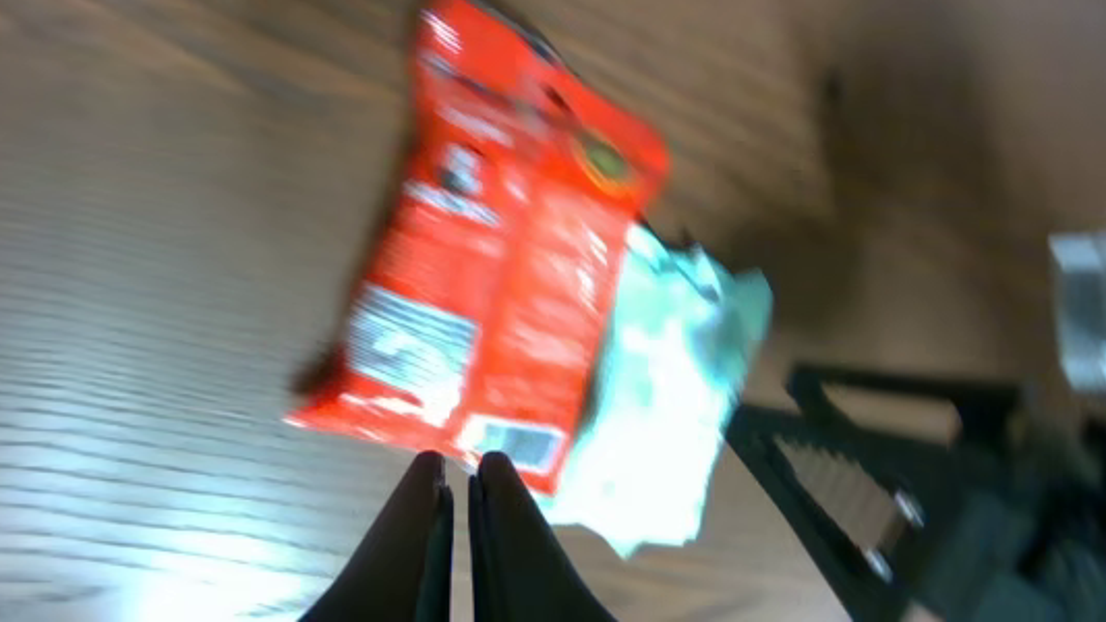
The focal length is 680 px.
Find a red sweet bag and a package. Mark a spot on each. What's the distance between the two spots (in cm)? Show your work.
Red sweet bag: pixel (535, 175), depth ≈ 23.9 cm
Package: pixel (690, 314), depth ≈ 27.7 cm
Gap across the image ≈ 8.7 cm
Depth gap = 27.7 − 23.9 = 3.8 cm
Straight-line distance = √(gap across the image² + depth gap²) = √(8.7² + 3.8²) = 9.5 cm
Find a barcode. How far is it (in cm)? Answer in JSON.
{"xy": [525, 442], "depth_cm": 25.6}
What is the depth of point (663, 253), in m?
0.282
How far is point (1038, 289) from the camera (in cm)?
38.9
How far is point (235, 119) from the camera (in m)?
0.237
